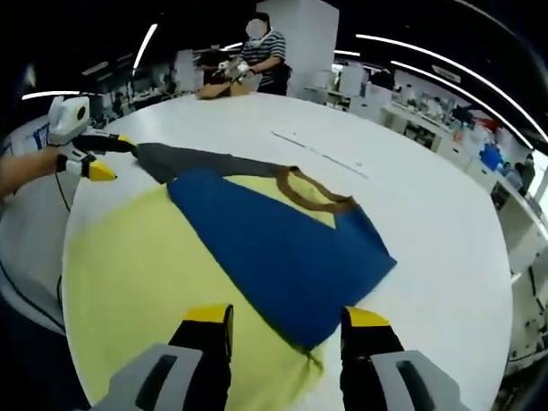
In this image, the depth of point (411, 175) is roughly 38.4 cm.
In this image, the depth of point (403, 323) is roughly 13.3 cm.
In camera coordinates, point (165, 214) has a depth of 24.0 cm.
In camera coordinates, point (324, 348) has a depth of 12.1 cm.
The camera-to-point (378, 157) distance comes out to 43.7 cm.
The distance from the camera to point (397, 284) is 17.0 cm.
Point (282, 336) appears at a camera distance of 13.2 cm.
